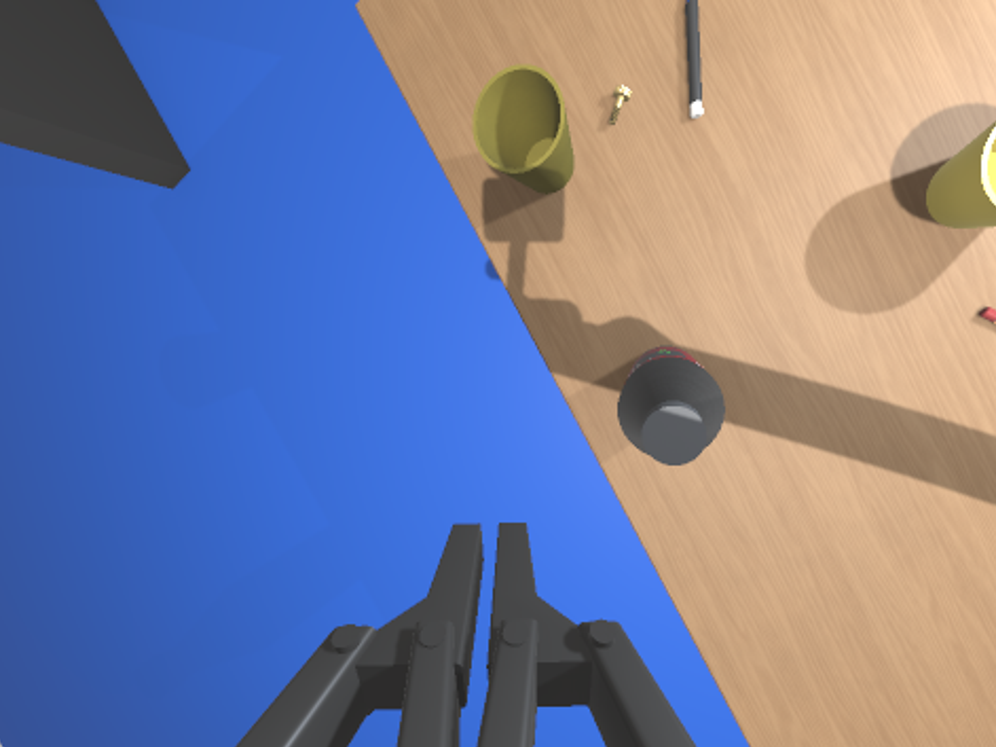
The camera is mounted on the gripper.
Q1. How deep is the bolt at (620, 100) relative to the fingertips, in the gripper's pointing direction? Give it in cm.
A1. It's 34.3 centimeters.

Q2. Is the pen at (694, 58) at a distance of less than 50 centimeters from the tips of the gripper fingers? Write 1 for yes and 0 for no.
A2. 1

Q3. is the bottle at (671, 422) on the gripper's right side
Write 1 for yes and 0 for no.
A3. 1

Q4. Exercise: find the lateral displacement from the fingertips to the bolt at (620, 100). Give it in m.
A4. 0.088 meters to the right, roughly.

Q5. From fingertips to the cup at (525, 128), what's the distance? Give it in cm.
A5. 36.6 centimeters.

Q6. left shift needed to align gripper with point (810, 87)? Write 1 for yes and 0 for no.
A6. 0

